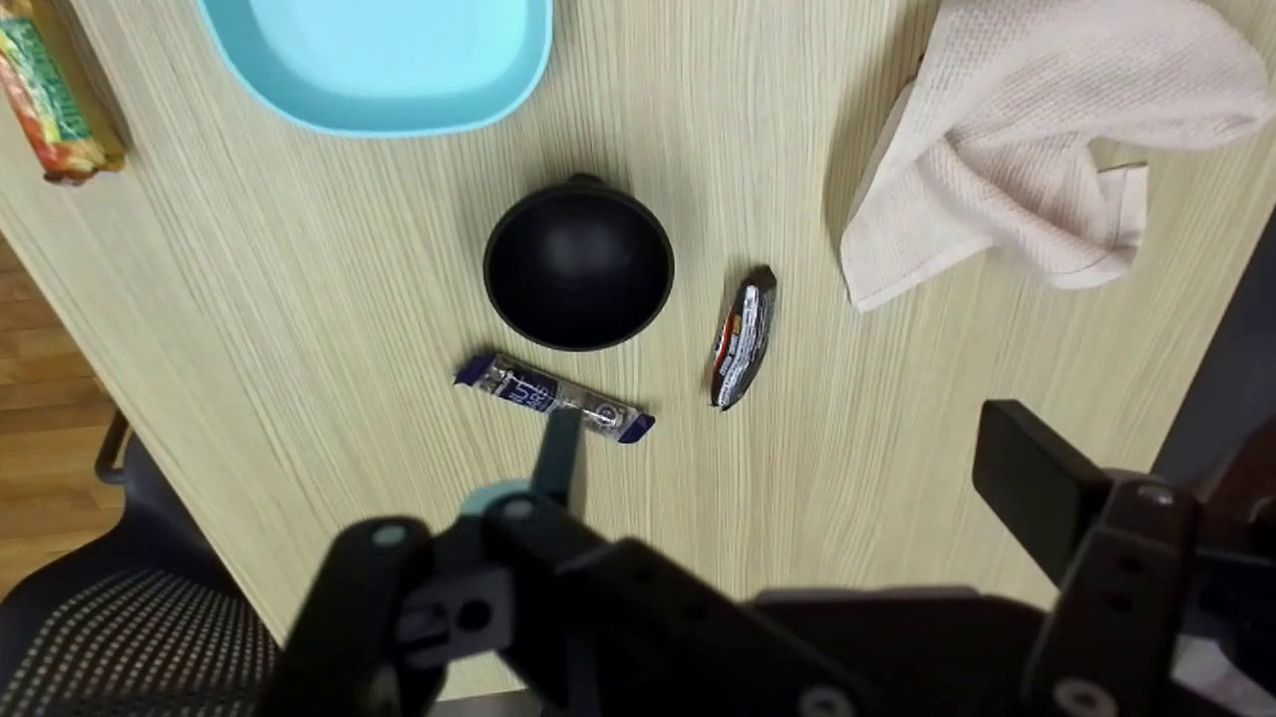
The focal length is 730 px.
in camera coordinates (x right, y down, z forward), what is the position of the dark wrapper? use cm.

(7.6, -0.8, 55.6)

